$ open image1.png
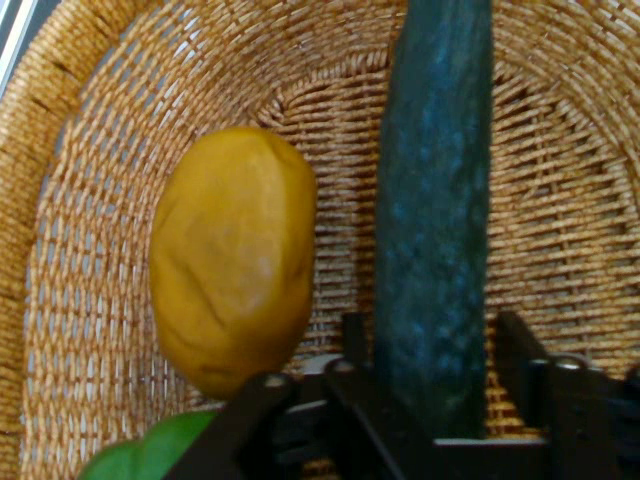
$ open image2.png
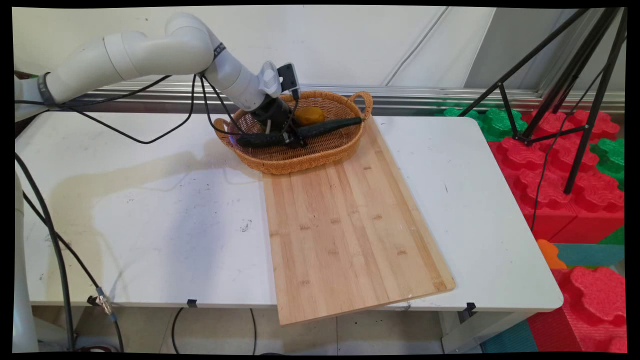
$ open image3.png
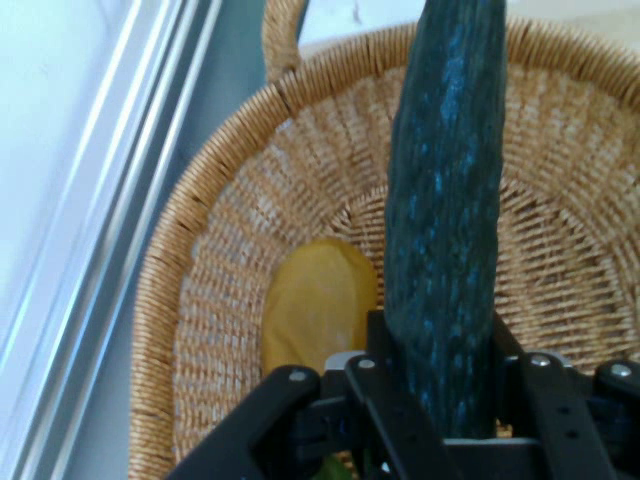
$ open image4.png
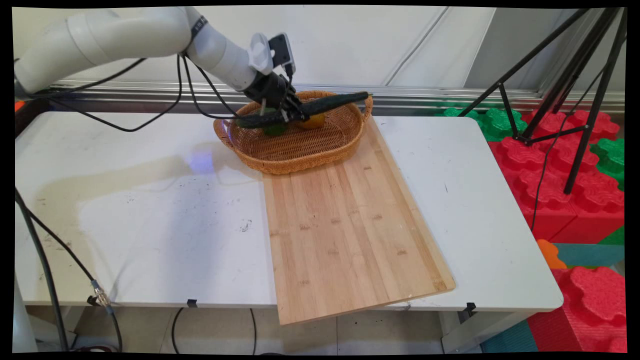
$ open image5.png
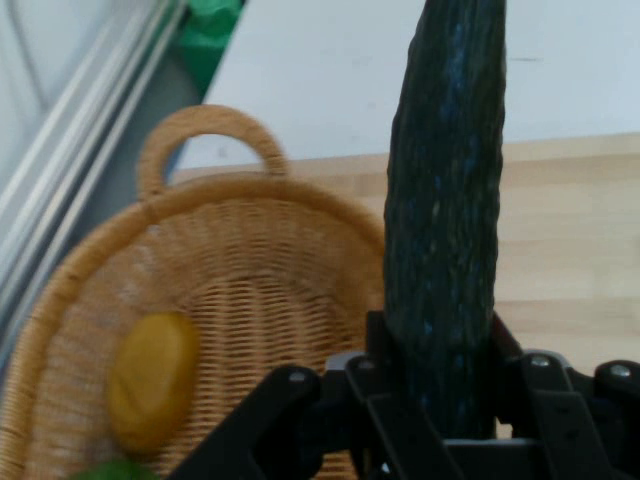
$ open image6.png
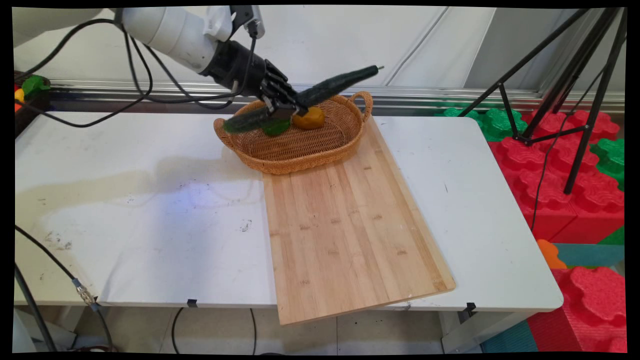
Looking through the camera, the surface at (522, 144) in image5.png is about four hundred ninety-eight millimetres away.
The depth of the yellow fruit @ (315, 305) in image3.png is two hundred sixty-seven millimetres.
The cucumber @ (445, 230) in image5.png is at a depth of one hundred fifty millimetres.
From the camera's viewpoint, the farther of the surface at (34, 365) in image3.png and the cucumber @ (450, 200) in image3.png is the surface at (34, 365) in image3.png.
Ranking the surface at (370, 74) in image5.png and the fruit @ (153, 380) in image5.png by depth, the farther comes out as the surface at (370, 74) in image5.png.
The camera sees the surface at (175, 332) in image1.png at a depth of one hundred eighty-eight millimetres.
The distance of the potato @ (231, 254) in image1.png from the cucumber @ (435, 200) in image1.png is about sixty-four millimetres.
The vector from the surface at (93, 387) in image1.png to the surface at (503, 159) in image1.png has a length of one hundred seventy-two millimetres.
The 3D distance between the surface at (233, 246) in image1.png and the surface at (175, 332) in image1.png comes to thirty-three millimetres.
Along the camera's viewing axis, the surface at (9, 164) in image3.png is four hundred sixty-four millimetres out.
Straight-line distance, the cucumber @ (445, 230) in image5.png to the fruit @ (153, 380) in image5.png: two hundred seventy-six millimetres.
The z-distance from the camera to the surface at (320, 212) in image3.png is three hundred forty millimetres.
